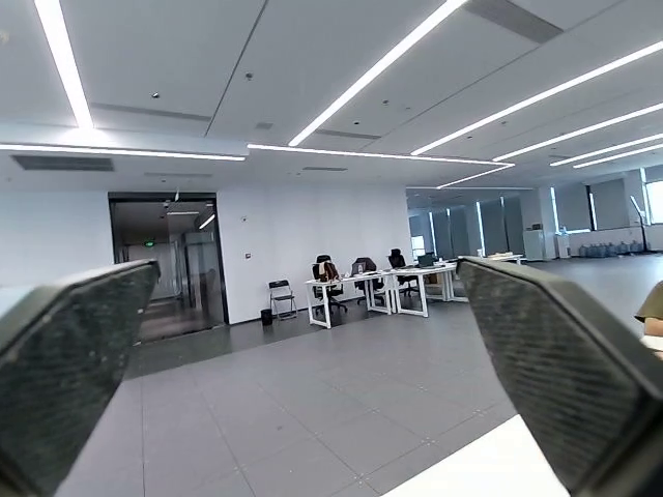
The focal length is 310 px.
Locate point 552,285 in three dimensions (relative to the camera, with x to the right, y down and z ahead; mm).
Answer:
(44, 5, 61)

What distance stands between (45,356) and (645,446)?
0.095 m

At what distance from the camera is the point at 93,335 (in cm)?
6.7

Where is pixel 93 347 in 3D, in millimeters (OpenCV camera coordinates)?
(-50, 19, 67)

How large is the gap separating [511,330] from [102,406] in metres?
0.093

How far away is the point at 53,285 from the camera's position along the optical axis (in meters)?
0.062

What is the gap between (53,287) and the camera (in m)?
0.061

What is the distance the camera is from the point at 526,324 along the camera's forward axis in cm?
6.5

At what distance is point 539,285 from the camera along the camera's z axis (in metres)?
0.062

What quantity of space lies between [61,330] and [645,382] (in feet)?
0.310

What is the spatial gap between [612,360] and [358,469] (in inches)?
70.82

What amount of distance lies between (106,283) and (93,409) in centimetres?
2.7

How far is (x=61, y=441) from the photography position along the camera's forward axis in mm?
56

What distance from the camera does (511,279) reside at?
0.069m

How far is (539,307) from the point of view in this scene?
2.41 inches

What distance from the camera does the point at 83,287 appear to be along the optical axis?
65 mm

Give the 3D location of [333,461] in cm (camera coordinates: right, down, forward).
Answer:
(2.5, 103.4, 161.6)

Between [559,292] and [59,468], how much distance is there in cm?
9.7
